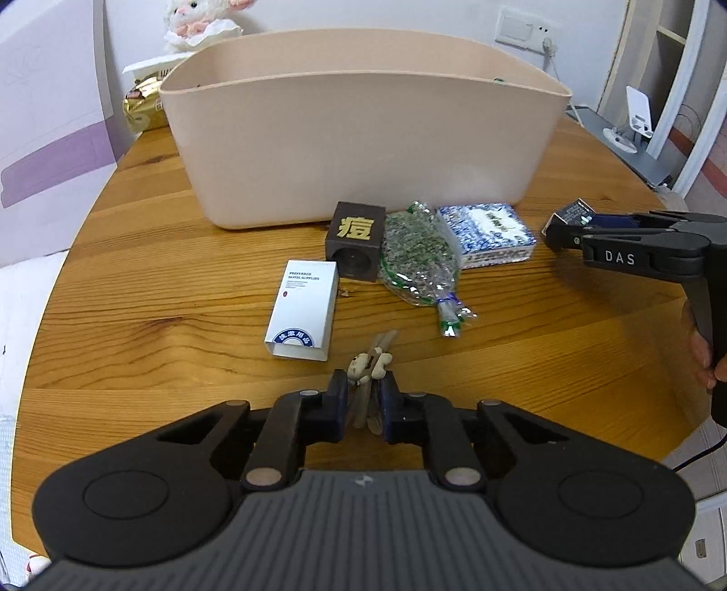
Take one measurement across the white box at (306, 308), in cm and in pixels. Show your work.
True size ~ 3.3 cm
Edge pixels: (275, 304), (332, 313)
Size in the image = sqrt((332 - 275)**2 + (313 - 304)**2) = 58 px
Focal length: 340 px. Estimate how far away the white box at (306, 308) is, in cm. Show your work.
Distance from the camera = focal length * true size / size in the image = 340 * 3.3 / 58 = 19.3 cm
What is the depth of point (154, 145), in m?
0.342
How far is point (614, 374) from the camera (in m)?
0.181
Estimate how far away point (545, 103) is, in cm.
17.7
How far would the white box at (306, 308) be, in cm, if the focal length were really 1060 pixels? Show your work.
Distance from the camera = focal length * true size / size in the image = 1060 * 3.3 / 58 = 60.3 cm
